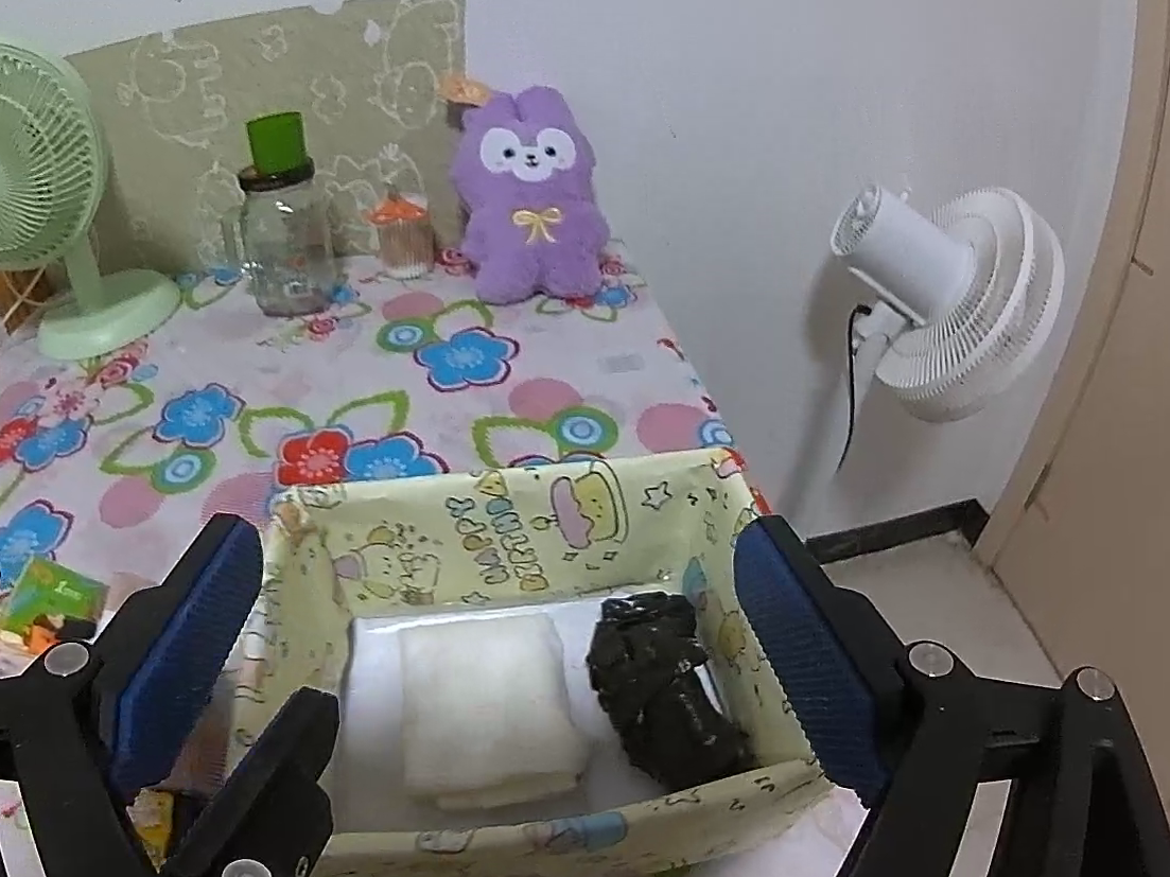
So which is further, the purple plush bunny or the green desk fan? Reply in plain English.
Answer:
In terms of distance to the camera, between the purple plush bunny and the green desk fan the larger belongs to the purple plush bunny.
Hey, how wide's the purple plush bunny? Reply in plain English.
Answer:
To fit around the purple plush bunny, the fingers should spread 11.9 cm.
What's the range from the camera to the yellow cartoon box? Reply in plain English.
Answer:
As far as I can tell, the yellow cartoon box is 27.6 cm from the camera.
